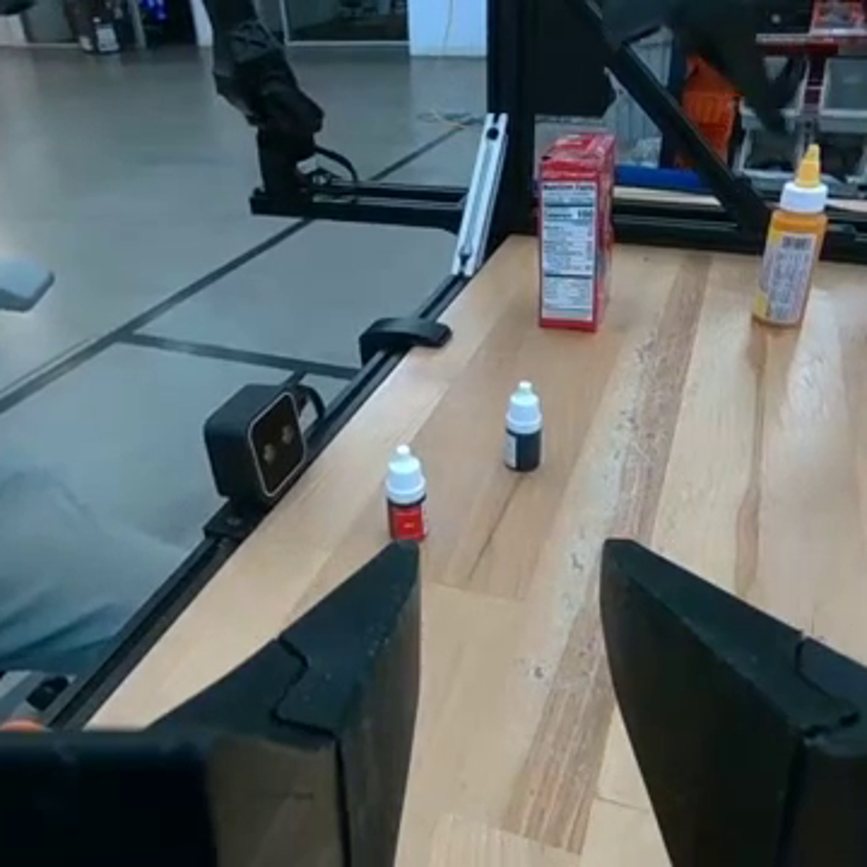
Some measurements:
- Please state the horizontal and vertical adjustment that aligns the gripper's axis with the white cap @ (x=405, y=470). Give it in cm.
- 2.3 cm to the left / 8.3 cm down.
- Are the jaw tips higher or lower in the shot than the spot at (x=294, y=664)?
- Higher.
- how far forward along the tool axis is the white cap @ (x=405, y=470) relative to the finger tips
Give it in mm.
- 231 mm.
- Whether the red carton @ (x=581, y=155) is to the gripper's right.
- Yep.
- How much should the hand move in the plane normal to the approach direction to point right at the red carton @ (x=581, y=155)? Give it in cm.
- 8.6 cm to the right / 5.0 cm up.
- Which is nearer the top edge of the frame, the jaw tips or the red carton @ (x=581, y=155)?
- The red carton @ (x=581, y=155).
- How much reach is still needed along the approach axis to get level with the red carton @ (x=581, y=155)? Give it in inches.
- 17.2 in.
